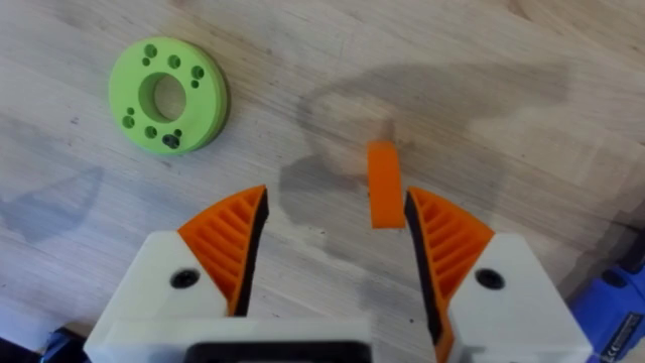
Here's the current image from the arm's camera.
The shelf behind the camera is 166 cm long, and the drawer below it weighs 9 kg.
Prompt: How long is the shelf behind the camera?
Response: The shelf behind the camera is 166 cm long.

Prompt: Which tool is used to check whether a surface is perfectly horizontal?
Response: A spirit level

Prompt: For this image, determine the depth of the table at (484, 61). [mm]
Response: 275 millimetres.

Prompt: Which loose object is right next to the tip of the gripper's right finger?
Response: An orange rectangular block is next to the right finger's tip.

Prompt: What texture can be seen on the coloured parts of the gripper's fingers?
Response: Parallel ridges

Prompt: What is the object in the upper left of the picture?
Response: A light green ring with holes

